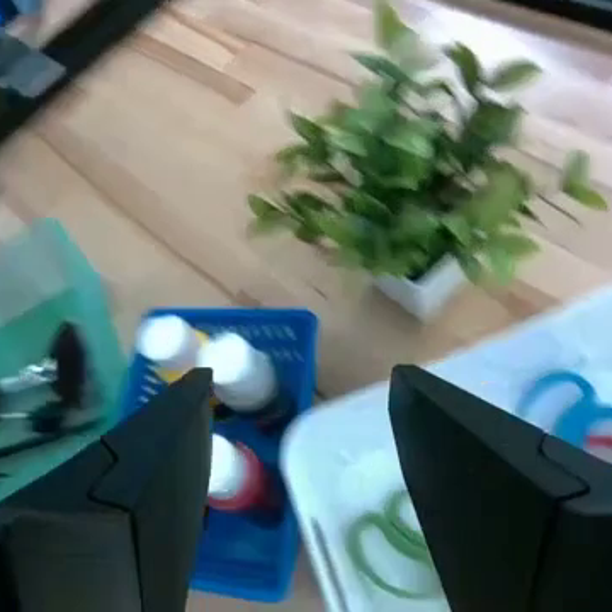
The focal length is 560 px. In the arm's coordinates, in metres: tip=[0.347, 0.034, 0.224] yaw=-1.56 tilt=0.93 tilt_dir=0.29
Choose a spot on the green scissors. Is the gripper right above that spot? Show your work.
Green scissors: pixel (386, 521)
Going straight down, the gripper lands at: (429, 536)
Gap right in the image ≈ -0.021 m
Gap up in the image ≈ 0.008 m
Image right, in the arm's axes = (cos(yaw), sin(yaw)) = (cos(-1.56), sin(-1.56)) = (0.011, -1.000)
Image up, in the arm's axes = (-sin(yaw), cos(yaw)) = (1.000, 0.011)
Move = gap right * image right + gap up * image up = -0.021 * (0.011, -1.000) + 0.008 * (1.000, 0.011) = (0.008, 0.021) m
Target = tip + move = (0.347, 0.034) + (0.008, 0.021) = (0.355, 0.055) m
Length of the move = sqrt(0.008^2 + 0.021^2) = 0.022 m
Lined up (within 0.02 m)? 0.022 >= 0.02, so no
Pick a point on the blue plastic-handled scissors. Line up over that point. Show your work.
Blue plastic-handled scissors: pixel (590, 410)
Going straight down, the gripper lands at: (429, 536)
Gap right in the image ≈ 0.093 m
Gap up in the image ≈ 0.057 m
Image right, in the arm's axes = (cos(yaw), sin(yaw)) = (cos(-1.56), sin(-1.56)) = (0.011, -1.000)
Image up, in the arm's axes = (-sin(yaw), cos(yaw)) = (1.000, 0.011)
Move = gap right * image right + gap up * image up = 0.093 * (0.011, -1.000) + 0.057 * (1.000, 0.011) = (0.058, -0.092) m
Target = tip + move = (0.347, 0.034) + (0.058, -0.092) = (0.405, -0.058) m
Length of the move = sqrt(0.058^2 + (-0.092)^2) = 0.109 m
Lined up to begin with (within 0.02 m)? 0.109 >= 0.02, so no
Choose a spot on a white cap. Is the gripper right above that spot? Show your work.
White cap: pixel (226, 459)
Going straight down, the gripper lands at: (429, 536)
Gap right in the image ≈ -0.080 m
Gap up in the image ≈ 0.027 m
Image right, in the arm's axes = (cos(yaw), sin(yaw)) = (cos(-1.56), sin(-1.56)) = (0.011, -1.000)
Image up, in the arm's axes = (-sin(yaw), cos(yaw)) = (1.000, 0.011)
Move = gap right * image right + gap up * image up = -0.080 * (0.011, -1.000) + 0.027 * (1.000, 0.011) = (0.026, 0.080) m
Target = tip + move = (0.347, 0.034) + (0.026, 0.080) = (0.373, 0.114) m
Length of the move = sqrt(0.026^2 + 0.080^2) = 0.084 m
Lined up (within 0.02 m)? 0.084 >= 0.02, so no
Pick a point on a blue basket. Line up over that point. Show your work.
Blue basket: pixel (247, 555)
Going straight down, the gripper lands at: (429, 536)
Gap right in the image ≈ -0.102 m
Gap up in the image ≈ -0.007 m
Image right, in the arm's axes = (cos(yaw), sin(yaw)) = (cos(-1.56), sin(-1.56)) = (0.011, -1.000)
Image up, in the arm's axes = (-sin(yaw), cos(yaw)) = (1.000, 0.011)
Move = gap right * image right + gap up * image up = -0.102 * (0.011, -1.000) + (-0.007) * (1.000, 0.011) = (-0.008, 0.102) m
Target = tip + move = (0.347, 0.034) + (-0.008, 0.102) = (0.339, 0.136) m
Length of the move = sqrt((-0.008)^2 + 0.102^2) = 0.102 m
Lined up to begin with (within 0.02 m)? 0.102 >= 0.02, so no
